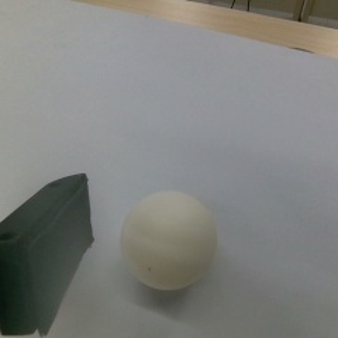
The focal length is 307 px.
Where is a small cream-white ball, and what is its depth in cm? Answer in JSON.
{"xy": [169, 238], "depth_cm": 11.5}
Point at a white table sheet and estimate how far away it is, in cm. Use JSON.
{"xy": [230, 106], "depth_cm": 21.8}
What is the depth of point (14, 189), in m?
0.172
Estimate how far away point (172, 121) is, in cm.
20.8
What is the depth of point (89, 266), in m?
0.143
